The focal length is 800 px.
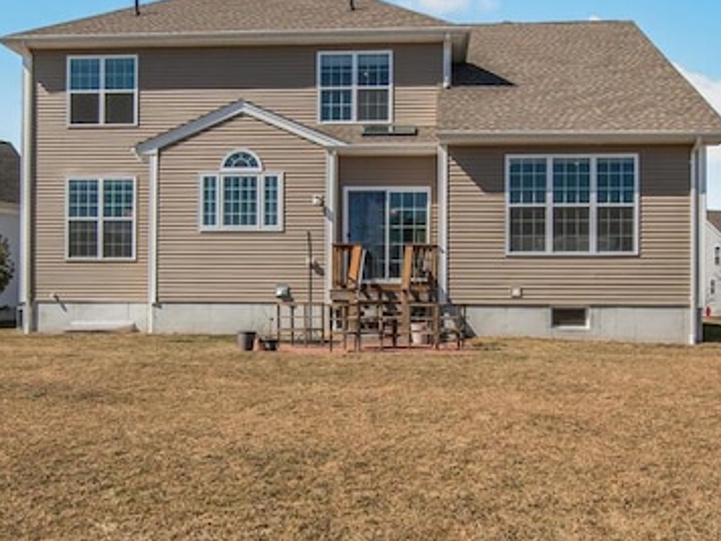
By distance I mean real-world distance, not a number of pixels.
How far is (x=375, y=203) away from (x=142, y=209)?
16.6 feet

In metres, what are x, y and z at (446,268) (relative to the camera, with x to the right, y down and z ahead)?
(1.73, -0.03, 15.98)

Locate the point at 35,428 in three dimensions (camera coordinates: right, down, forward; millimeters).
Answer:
(-2915, 1419, 7094)

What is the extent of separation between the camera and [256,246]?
16.5m

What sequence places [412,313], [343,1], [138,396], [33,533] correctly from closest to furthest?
1. [33,533]
2. [138,396]
3. [412,313]
4. [343,1]

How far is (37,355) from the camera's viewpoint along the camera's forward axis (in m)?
12.4

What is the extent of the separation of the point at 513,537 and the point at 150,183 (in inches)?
536

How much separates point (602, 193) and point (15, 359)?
11128 millimetres

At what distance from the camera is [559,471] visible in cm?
596

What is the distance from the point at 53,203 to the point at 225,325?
16.2 ft

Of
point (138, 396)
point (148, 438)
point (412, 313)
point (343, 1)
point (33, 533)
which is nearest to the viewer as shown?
point (33, 533)

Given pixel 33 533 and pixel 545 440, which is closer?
pixel 33 533

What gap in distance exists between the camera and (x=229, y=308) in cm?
1646

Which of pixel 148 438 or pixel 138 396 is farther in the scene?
pixel 138 396

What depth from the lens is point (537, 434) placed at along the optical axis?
7.04 metres

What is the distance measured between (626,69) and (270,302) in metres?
9.52

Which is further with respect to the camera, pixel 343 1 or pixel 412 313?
pixel 343 1

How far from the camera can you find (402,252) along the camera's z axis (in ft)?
54.4

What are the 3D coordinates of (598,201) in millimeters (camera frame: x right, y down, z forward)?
(4735, -1363, 15882)

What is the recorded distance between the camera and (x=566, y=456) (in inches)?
250

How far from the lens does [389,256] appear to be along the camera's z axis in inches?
656

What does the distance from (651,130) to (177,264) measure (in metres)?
9.80

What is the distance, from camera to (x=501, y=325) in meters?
15.9
